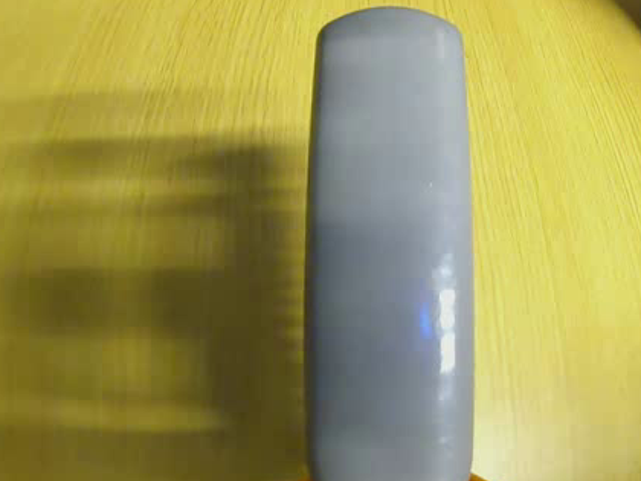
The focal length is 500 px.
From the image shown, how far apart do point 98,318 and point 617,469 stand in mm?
263

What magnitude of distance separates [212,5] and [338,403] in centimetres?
27.7

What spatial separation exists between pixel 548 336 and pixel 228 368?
149 millimetres

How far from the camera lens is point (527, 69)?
10.80 inches

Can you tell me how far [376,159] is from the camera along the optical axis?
107mm

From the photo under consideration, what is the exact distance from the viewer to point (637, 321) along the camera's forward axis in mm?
219

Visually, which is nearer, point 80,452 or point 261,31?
point 80,452

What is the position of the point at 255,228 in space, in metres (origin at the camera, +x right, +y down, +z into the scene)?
(-0.029, -0.006, 0.216)

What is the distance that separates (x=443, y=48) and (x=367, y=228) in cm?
5.7

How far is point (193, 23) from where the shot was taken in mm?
262

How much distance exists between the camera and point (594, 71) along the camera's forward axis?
0.283 meters

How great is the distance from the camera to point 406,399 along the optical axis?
0.094 metres

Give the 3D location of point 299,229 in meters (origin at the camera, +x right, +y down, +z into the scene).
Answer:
(-0.009, -0.005, 0.216)

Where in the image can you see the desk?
(640, 303)

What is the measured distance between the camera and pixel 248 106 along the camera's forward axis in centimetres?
24.0

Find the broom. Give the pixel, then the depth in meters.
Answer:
[389,272], 0.101 meters

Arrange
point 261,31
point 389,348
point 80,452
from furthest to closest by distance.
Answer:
point 261,31 → point 80,452 → point 389,348

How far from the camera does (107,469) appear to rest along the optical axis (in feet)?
0.570

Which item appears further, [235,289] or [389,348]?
[235,289]
